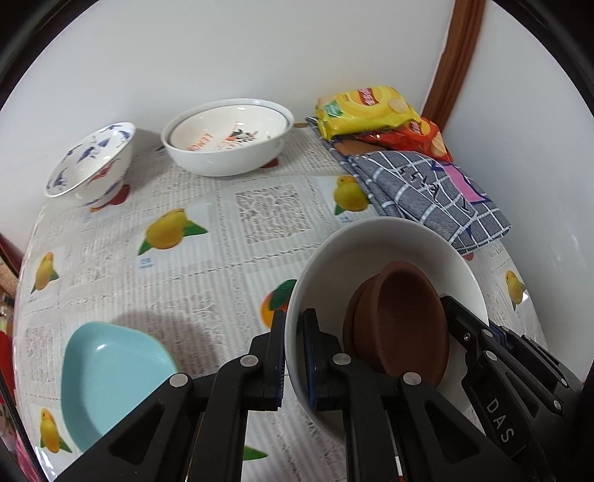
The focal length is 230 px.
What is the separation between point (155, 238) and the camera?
231 mm

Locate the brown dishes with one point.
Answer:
(405,319)

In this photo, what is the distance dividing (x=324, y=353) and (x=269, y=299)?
0.14 metres

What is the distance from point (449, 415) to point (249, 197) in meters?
0.28

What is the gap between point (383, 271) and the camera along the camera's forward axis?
0.340ft

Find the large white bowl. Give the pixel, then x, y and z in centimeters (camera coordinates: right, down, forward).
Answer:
[227,137], at (-11.3, -20.6, 34.1)

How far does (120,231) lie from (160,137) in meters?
0.22

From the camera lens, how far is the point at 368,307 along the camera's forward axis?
92 mm

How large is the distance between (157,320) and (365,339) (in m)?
0.20

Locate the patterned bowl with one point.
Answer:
[93,163]

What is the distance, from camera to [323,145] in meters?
0.37

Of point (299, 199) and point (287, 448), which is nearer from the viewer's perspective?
point (287, 448)

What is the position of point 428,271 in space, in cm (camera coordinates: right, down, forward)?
(8.8, 0.9, 13.0)

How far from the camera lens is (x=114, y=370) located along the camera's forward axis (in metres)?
0.15

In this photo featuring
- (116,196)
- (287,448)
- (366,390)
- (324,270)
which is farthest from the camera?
(116,196)

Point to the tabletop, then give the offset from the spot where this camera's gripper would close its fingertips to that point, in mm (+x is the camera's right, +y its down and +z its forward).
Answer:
[223,260], offset (-74, -33, 104)

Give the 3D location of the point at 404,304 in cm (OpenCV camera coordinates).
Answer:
(6.4, 2.7, 11.9)

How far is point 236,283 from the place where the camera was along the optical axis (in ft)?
0.73

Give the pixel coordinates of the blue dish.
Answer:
[108, 375]

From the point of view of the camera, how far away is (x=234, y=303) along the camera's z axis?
8.31 inches

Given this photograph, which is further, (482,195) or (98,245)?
(482,195)

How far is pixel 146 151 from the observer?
1.096 ft
